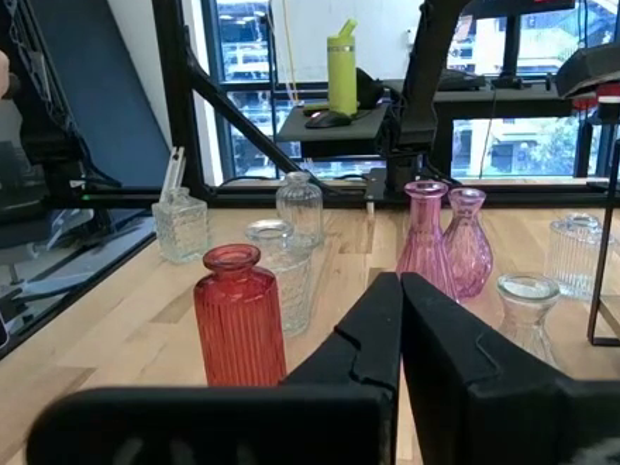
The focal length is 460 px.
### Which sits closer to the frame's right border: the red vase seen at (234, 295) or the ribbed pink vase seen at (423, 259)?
the ribbed pink vase

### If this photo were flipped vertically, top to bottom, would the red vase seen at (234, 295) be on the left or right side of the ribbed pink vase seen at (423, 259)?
left

